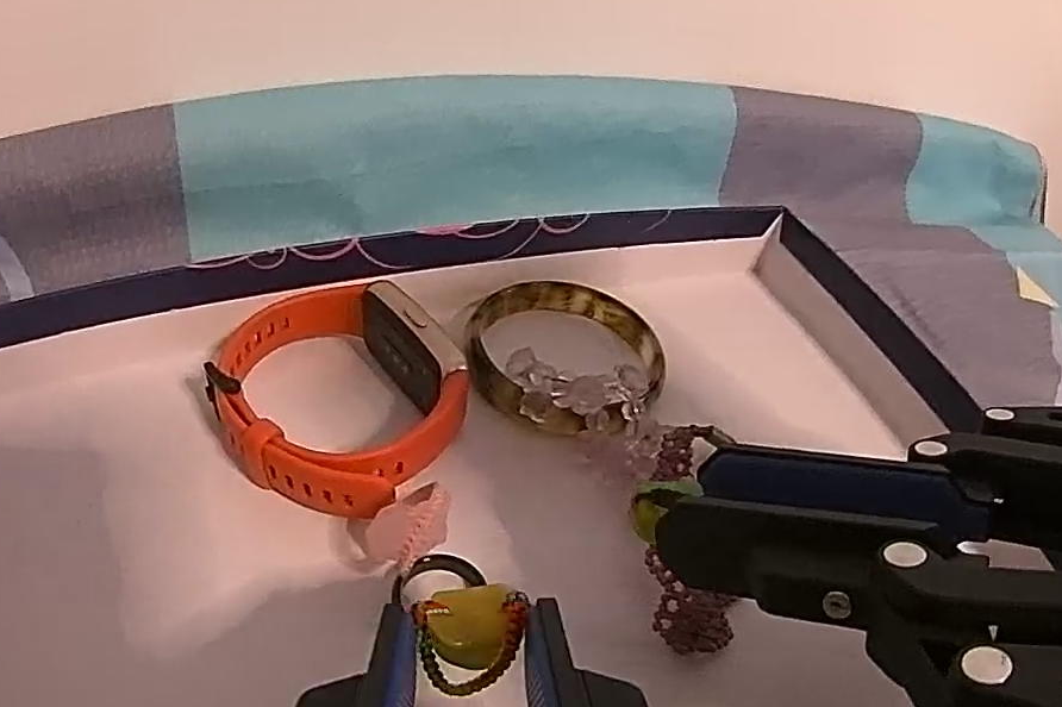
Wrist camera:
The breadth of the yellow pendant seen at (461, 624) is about 14 millimeters.
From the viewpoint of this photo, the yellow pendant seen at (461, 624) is 122 millimeters away.
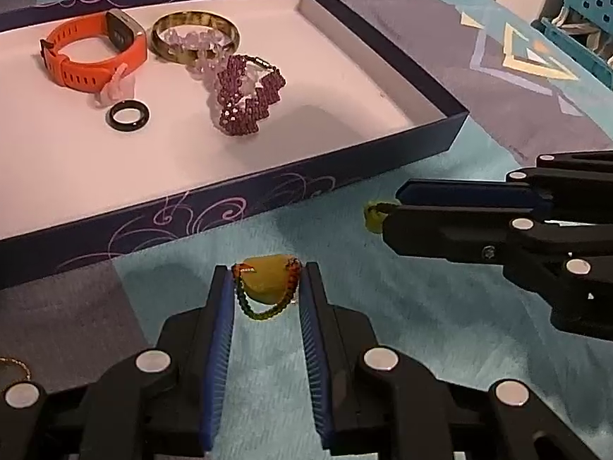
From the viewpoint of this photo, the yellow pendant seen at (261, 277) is 123 millimeters away.
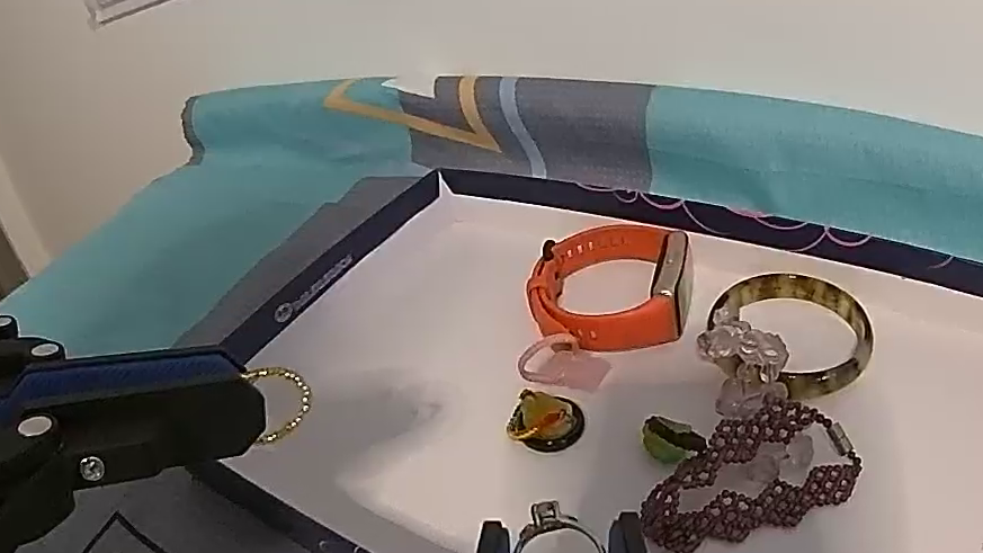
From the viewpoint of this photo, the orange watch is 243 millimeters away.
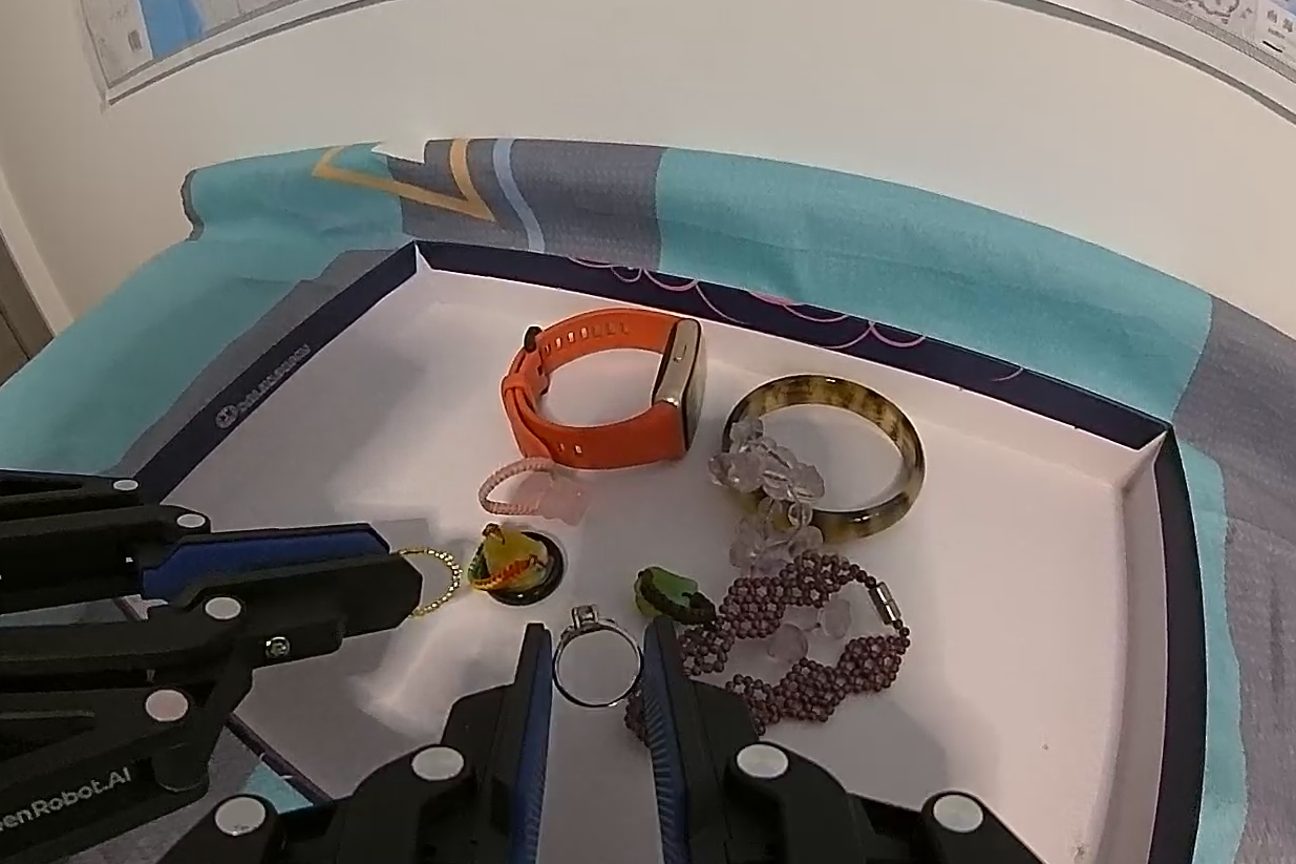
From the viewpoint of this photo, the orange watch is 181 millimeters away.
